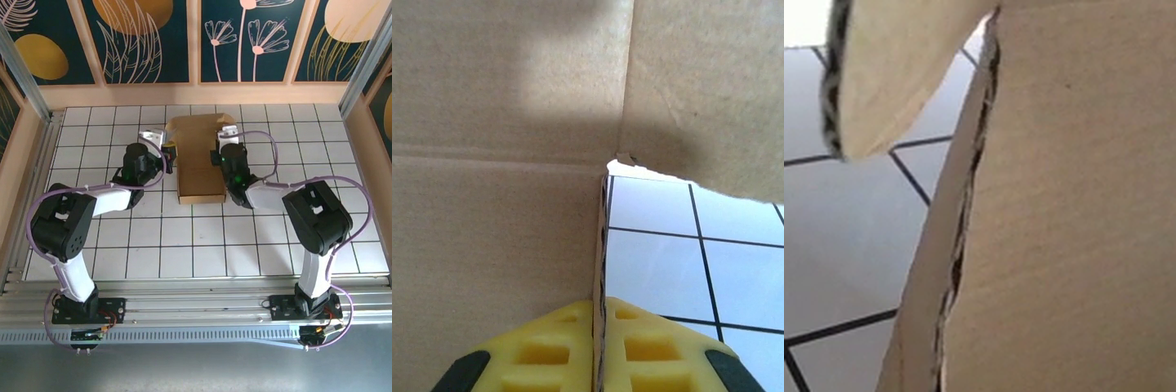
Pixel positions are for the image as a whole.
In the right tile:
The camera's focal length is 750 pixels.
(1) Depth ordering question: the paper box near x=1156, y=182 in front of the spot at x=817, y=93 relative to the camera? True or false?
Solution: true
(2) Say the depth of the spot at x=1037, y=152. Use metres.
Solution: 0.106
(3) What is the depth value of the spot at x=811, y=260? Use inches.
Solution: 12.5
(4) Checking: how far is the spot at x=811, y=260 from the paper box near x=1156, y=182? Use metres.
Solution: 0.212
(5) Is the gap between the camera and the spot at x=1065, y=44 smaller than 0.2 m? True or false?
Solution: true
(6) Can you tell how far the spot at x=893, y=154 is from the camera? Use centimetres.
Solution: 38.8
